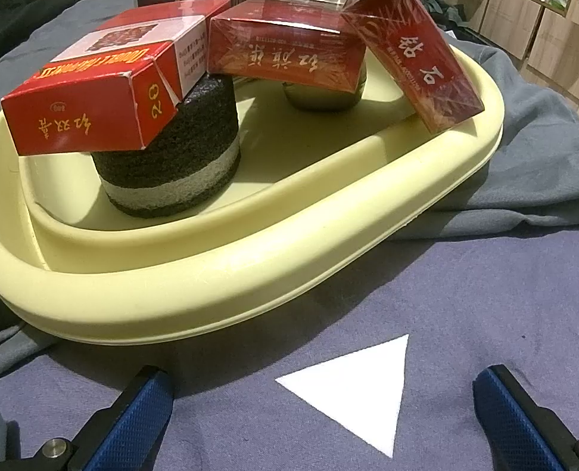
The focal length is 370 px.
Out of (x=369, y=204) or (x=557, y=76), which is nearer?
(x=369, y=204)

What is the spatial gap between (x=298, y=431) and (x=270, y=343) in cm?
3.4

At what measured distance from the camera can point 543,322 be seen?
0.133m

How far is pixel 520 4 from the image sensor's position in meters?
1.409

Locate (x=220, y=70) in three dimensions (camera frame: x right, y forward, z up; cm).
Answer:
(-2.9, 13.9, 6.6)

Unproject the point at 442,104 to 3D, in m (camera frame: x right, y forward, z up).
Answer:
(0.056, 0.124, 0.050)

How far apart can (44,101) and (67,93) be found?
0.010m

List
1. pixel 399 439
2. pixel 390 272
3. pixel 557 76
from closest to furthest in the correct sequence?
pixel 399 439 → pixel 390 272 → pixel 557 76

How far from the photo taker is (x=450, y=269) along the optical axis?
154mm

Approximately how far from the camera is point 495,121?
5.32 inches

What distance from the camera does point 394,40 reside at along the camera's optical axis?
4.50 inches

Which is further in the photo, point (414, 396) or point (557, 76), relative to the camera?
point (557, 76)

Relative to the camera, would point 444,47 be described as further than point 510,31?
No

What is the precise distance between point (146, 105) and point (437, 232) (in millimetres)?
131

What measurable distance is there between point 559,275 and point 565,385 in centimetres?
6.1

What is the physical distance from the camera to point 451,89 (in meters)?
0.119

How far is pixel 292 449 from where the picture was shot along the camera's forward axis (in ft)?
0.343

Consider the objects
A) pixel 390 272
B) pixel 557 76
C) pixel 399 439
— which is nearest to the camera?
pixel 399 439

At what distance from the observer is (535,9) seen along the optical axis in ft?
4.344

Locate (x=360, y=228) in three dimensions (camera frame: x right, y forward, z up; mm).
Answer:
(20, 104, 2)

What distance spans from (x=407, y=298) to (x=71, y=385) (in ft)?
0.450

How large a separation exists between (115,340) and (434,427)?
4.12 inches

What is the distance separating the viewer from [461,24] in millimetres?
1879
